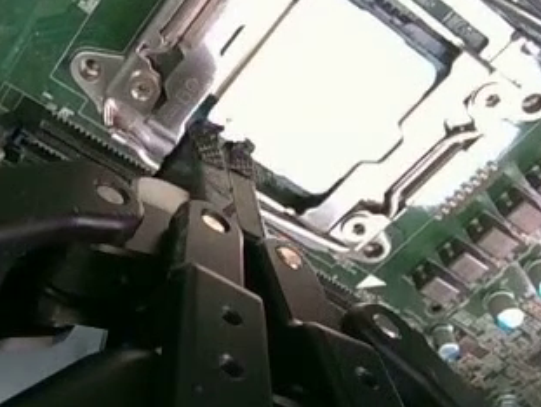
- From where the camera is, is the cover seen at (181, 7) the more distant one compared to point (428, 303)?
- No.
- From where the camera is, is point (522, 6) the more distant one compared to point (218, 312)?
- Yes.
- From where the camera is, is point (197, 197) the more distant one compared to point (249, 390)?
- Yes.
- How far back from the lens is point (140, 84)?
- 0.163 m.
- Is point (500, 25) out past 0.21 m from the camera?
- No.
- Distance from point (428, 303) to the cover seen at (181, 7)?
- 0.118 m.
